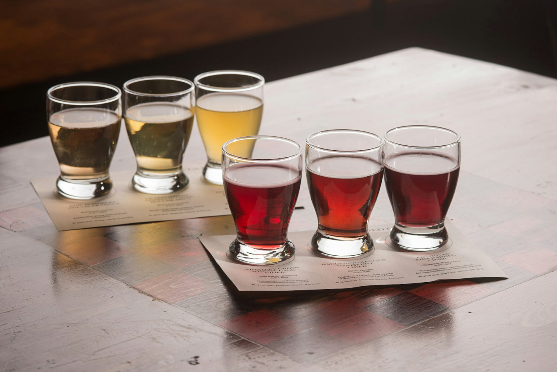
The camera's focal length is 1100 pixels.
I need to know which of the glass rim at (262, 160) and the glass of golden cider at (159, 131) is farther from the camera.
the glass of golden cider
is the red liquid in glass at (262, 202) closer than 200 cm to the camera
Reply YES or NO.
YES
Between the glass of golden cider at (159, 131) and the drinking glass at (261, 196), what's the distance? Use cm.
19.0 cm
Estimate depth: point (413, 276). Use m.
0.820 m
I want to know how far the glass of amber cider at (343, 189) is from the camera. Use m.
0.834 m
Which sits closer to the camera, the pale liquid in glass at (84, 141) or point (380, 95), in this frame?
the pale liquid in glass at (84, 141)
